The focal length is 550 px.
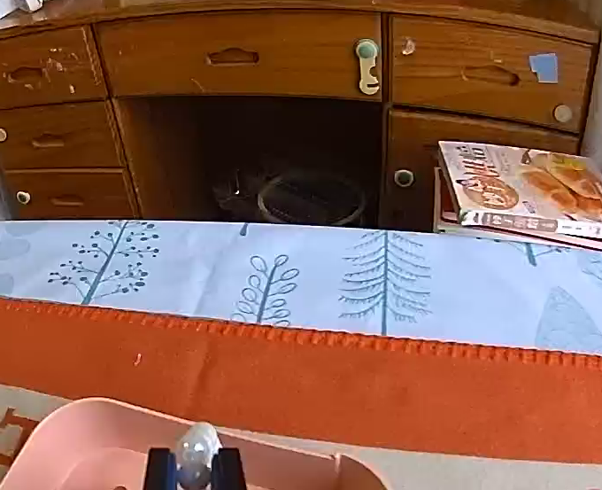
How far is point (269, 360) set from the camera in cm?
31.7

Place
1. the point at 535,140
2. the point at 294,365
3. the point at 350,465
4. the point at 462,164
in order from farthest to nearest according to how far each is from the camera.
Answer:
1. the point at 535,140
2. the point at 462,164
3. the point at 294,365
4. the point at 350,465

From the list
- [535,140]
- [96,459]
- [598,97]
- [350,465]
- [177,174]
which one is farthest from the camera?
[177,174]

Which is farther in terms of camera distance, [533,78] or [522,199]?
[533,78]

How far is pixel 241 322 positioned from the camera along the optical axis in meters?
0.34

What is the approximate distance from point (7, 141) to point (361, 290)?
97.5 cm

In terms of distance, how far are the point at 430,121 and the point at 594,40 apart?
1.025ft

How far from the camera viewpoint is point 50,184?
109.6cm

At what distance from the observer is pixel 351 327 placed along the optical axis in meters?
0.34

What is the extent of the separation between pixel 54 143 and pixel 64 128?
0.05 m

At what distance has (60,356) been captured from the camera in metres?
0.32

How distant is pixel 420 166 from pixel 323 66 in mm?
232

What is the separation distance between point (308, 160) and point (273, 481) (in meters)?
1.07

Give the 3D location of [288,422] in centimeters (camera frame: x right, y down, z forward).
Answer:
(-0.5, 9.6, 28.4)

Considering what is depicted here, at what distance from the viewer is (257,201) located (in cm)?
117.0

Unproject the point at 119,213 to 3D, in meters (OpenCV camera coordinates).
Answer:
(-0.385, -0.073, 1.114)

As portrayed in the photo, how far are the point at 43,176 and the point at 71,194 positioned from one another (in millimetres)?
75

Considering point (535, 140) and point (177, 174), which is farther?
point (177, 174)

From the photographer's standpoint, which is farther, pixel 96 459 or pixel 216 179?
pixel 216 179

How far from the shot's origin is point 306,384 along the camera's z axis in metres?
0.30

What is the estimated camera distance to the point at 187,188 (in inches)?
49.72

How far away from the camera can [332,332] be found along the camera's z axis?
1.089 feet

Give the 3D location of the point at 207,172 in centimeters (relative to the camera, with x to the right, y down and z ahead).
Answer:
(-22.0, -17.7, 128.9)
